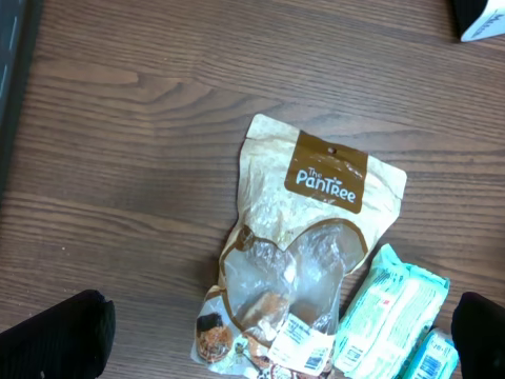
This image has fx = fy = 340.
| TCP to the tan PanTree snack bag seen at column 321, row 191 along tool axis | 18.6 cm. |
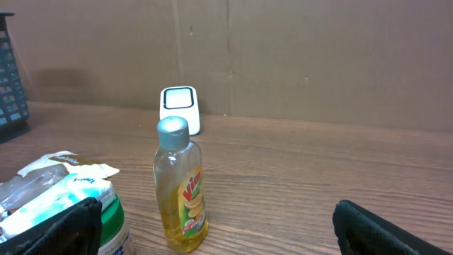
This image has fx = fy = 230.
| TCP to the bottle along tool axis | 12.3 cm. |
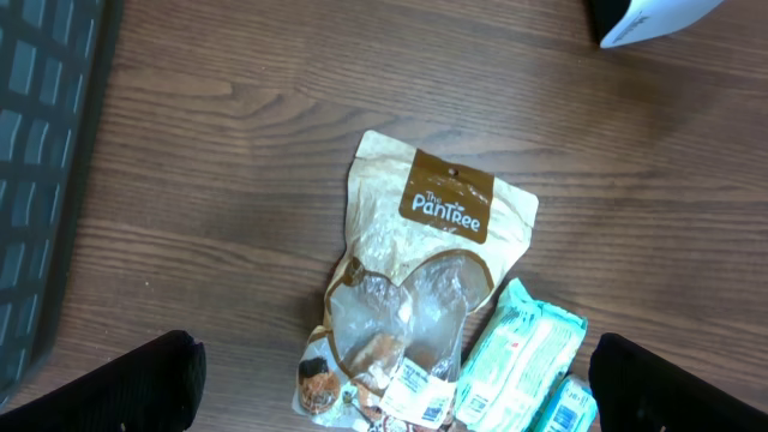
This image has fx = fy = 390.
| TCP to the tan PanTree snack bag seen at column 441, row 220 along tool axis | 18.5 cm. |
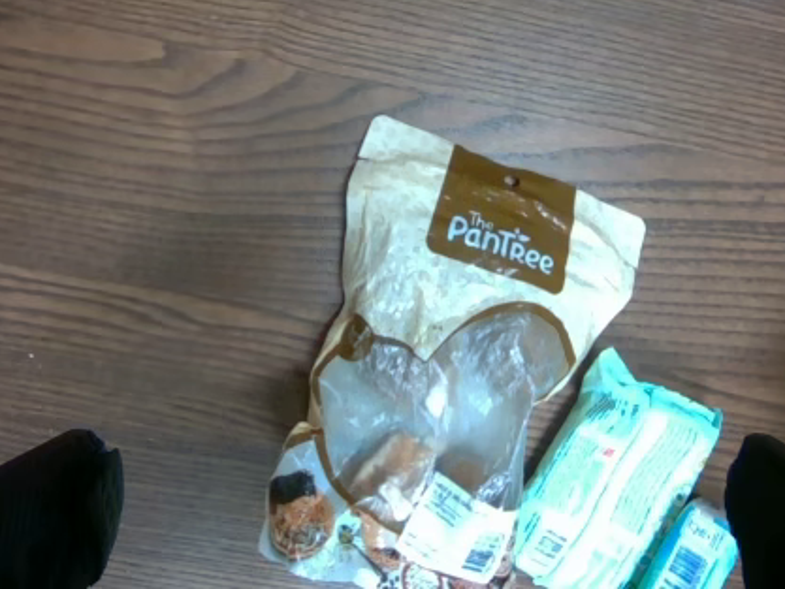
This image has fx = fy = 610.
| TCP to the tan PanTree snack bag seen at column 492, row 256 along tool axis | 18.5 cm. |
